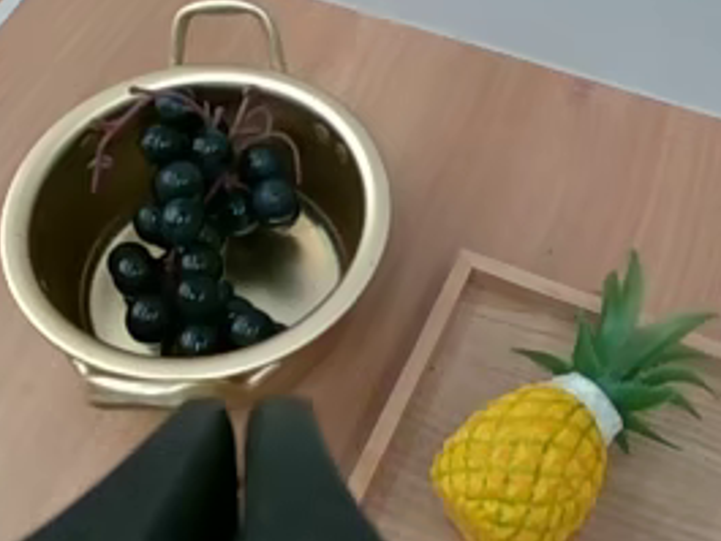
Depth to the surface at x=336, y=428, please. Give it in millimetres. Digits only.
474
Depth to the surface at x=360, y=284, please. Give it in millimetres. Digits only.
428
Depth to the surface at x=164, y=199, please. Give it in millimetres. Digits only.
466
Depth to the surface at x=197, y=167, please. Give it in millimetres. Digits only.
468
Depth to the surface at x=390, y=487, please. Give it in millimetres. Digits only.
449
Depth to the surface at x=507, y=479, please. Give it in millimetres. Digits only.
389
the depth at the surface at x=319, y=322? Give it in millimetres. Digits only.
418
